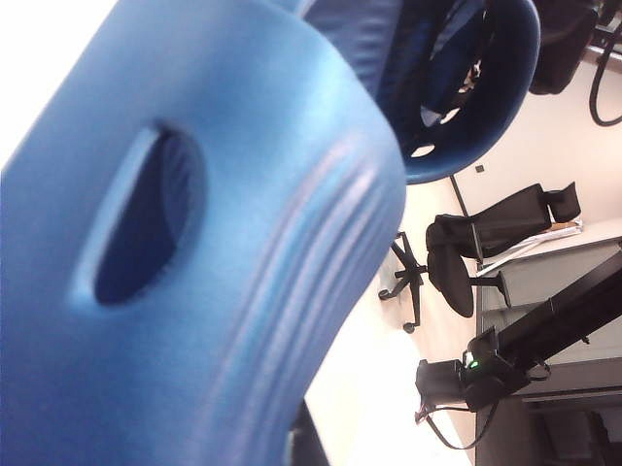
Figure out the depth difference between the surface at (514, 167) and the closer surface at (410, 396)
I need it in feet. Digits only. -> 15.6
Please report the distance between the lens and the surface at (487, 303). I need it in feet. Digits only. -> 19.1
In terms of distance to the camera, which is greater: the surface at (542, 215) or the surface at (570, 249)? -> surface at (570, 249)
what's the real distance the surface at (487, 303) to the surface at (542, 215)
I need it in feet. Digits only. -> 10.3
I'd like to know the distance between the surface at (514, 167) and the surface at (536, 145). I need it in feet. Digits only. -> 1.5
Not the pixel distance, the real one: how far is the surface at (564, 301) from the surface at (410, 396) (feet)? Digits only. -> 0.9
